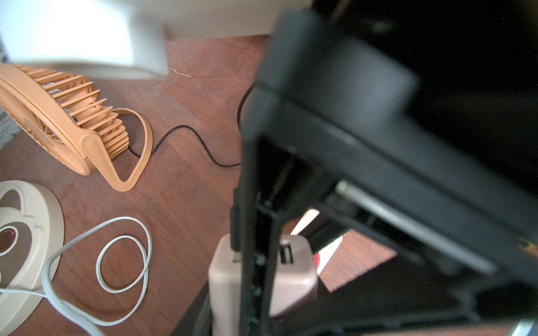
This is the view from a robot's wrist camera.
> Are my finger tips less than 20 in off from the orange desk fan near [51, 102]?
Yes
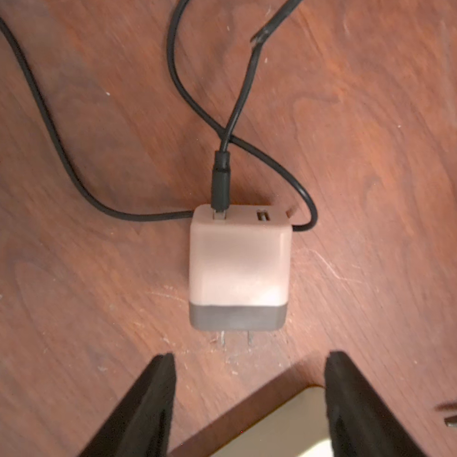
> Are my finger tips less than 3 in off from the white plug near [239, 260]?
Yes
